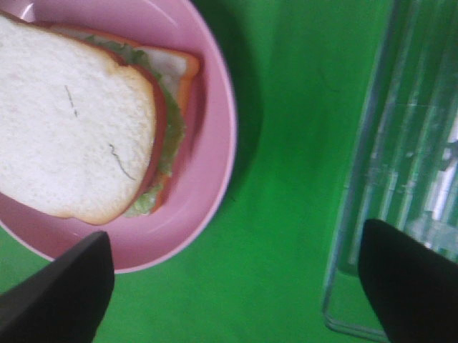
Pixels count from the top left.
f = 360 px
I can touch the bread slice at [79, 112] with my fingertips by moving 3 inches left, 1 inch up and 4 inches forward.
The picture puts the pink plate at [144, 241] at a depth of 10 inches.
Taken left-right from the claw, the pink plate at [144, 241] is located 2 inches left.
